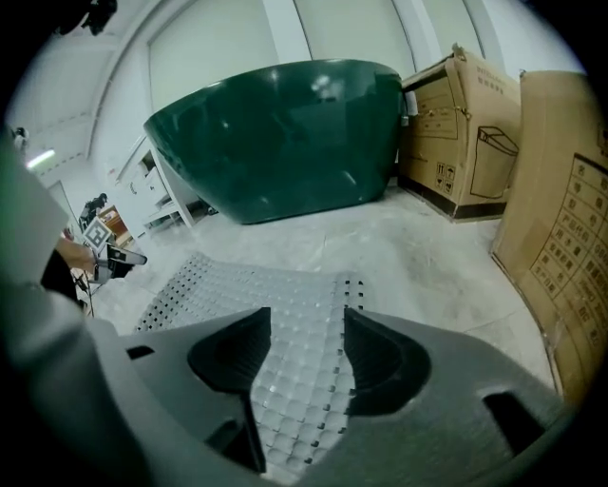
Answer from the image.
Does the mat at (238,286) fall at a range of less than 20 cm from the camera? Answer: no
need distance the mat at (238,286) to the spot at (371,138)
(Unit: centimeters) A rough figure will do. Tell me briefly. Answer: 61 cm or so.
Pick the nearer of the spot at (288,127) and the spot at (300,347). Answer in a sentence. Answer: I'd say the spot at (300,347).
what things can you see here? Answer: a big dark green tub, cardboard boxes, a pale mat with holes along its edges, some white furniture and part of a person holding a device on the left.
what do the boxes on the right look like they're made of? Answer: brown cardboard
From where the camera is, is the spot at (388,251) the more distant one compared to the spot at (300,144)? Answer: no
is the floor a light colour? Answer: yes, it's pale
